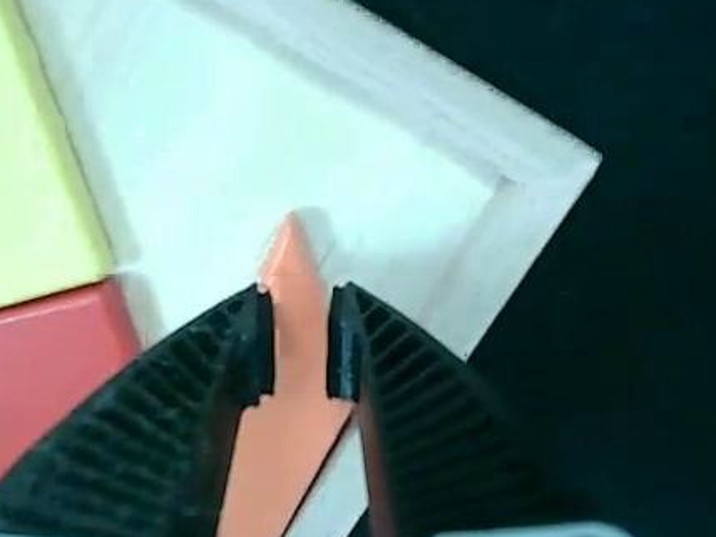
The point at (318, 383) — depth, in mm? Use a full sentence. The point at (318, 383) is at a depth of 142 mm.
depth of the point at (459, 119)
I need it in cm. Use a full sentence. The point at (459, 119) appears at a camera distance of 13.0 cm.
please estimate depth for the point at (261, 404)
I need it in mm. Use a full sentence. The range from the camera to the point at (261, 404) is 143 mm.
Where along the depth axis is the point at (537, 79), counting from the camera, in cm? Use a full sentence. Seen from the camera, the point at (537, 79) lies at a depth of 13.1 cm.
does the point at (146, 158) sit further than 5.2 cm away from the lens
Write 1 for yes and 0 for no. 1
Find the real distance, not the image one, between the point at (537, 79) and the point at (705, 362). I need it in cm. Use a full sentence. The straight-line distance between the point at (537, 79) and the point at (705, 362) is 6.4 cm.
